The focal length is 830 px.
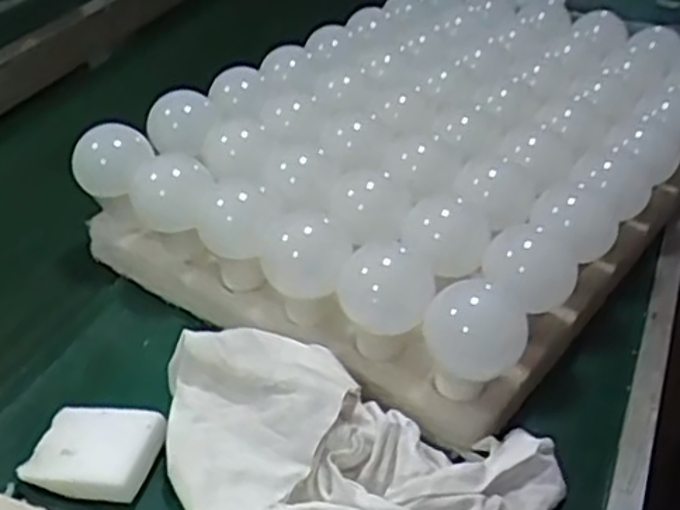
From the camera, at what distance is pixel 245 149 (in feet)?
2.132

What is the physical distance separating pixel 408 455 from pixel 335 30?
0.465 m

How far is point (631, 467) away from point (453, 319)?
15.7cm

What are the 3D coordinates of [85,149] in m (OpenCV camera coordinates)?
(-0.194, -0.080, 0.640)

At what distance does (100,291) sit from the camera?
2.222 ft

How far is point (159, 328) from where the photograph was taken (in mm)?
624

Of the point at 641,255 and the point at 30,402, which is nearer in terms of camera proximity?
the point at 30,402

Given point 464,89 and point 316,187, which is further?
point 464,89

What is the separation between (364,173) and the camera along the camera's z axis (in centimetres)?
61.8

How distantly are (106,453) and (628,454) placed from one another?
13.05 inches

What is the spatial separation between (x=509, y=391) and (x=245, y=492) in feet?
0.591

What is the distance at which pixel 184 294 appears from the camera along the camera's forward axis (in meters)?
0.636

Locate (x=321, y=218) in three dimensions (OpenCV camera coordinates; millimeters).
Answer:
(-13, -24, 559)

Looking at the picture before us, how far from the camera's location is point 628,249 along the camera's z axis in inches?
25.95

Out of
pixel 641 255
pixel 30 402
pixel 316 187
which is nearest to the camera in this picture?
pixel 30 402

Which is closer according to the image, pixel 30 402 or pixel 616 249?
pixel 30 402

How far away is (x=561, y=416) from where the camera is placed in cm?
57.2

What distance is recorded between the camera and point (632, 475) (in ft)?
1.690

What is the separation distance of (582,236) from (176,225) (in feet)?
0.953

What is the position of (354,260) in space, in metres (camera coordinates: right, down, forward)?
(0.010, 0.004, 0.537)

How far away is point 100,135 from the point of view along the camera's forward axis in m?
0.645

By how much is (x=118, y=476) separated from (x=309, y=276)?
0.553 feet

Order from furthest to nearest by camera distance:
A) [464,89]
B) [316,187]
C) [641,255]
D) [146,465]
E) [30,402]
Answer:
[464,89] → [641,255] → [316,187] → [30,402] → [146,465]
